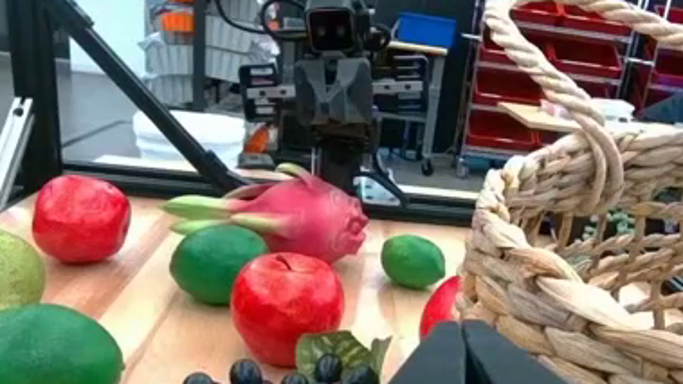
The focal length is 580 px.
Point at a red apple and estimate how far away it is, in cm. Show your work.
Pixel: (287, 301)
Endpoints: (243, 338), (326, 266)
Apparent size = √((326 − 243)² + (338 − 266)²) = 110 px
True size ≈ 7.5 cm
Depth = focal length × true size ÷ apparent size = 580 × 7.5 ÷ 110 = 39.5 cm
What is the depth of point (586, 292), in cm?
12.8
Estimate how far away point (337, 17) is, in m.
0.550
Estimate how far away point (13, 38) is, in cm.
63.1
